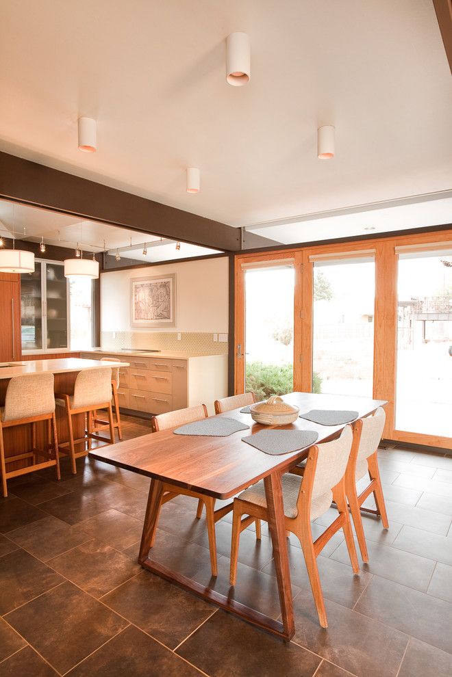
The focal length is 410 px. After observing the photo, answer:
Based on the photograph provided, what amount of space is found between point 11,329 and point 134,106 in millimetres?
4780

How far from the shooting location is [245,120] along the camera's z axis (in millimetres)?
2617

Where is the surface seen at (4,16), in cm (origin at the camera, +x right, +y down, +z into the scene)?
(-95, -139, 175)

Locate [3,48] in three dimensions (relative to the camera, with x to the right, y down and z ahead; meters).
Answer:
(-1.07, -1.39, 1.95)

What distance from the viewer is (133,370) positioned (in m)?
6.03

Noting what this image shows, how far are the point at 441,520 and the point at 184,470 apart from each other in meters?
2.14

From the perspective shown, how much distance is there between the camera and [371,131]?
9.00 ft

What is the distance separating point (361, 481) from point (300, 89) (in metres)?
2.98

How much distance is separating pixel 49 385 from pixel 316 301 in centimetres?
317

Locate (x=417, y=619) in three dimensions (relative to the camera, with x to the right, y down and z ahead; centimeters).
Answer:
(89, 131, 189)

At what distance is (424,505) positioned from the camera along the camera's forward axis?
3062 millimetres

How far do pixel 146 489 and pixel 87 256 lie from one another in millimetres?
5482

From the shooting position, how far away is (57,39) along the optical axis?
6.19 feet

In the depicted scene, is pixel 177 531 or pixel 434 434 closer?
pixel 177 531

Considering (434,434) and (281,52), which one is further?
(434,434)

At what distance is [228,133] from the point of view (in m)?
2.80

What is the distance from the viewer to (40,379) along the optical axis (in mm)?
3539

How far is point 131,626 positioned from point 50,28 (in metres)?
2.73

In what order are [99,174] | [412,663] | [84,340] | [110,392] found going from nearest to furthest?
[412,663], [99,174], [110,392], [84,340]

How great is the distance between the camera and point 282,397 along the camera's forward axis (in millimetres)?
3406

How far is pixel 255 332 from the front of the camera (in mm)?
5555

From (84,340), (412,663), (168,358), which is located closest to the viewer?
(412,663)

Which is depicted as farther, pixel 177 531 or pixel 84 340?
pixel 84 340
